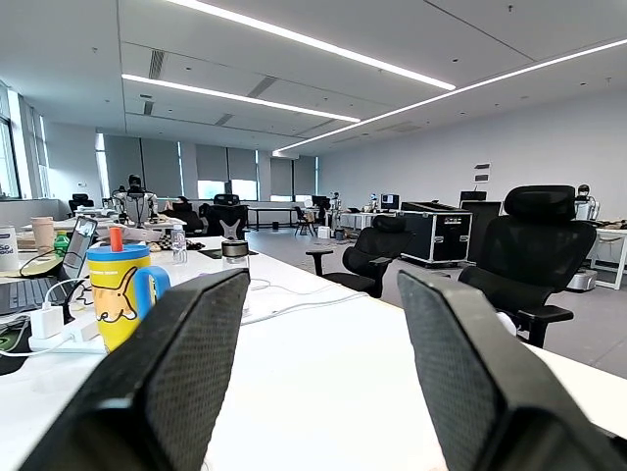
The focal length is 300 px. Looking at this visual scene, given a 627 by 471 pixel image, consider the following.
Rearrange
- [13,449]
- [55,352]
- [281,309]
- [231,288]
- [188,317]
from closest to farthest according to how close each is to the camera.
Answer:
[188,317] → [231,288] → [13,449] → [55,352] → [281,309]

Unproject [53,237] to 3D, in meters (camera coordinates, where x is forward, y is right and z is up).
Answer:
(1.333, -1.198, 0.085)

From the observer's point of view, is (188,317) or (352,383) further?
(352,383)

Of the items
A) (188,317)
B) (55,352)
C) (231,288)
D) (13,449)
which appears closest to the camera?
(188,317)

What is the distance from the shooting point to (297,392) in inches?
17.39

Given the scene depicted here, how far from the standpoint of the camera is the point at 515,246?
1.403 m

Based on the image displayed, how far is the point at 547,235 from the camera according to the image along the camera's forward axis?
1303mm

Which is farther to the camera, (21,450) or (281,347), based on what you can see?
(281,347)

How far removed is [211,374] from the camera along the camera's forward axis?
0.241 ft

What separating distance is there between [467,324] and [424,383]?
28 millimetres

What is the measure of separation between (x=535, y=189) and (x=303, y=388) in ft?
4.772

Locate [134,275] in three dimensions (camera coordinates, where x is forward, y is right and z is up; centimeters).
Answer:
(45.1, -28.0, -2.8)

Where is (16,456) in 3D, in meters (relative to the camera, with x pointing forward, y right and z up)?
(0.319, -0.340, -0.224)

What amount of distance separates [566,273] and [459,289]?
1515 millimetres

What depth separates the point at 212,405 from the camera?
7.4cm

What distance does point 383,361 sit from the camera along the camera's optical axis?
1.746ft

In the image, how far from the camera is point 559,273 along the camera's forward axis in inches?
48.49

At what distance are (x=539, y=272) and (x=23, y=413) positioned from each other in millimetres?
1636

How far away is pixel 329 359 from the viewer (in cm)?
53.5

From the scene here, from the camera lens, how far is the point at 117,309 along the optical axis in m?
0.448

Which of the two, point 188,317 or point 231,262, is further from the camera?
point 231,262

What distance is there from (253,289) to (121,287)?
0.492 metres

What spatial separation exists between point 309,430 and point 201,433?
349 millimetres
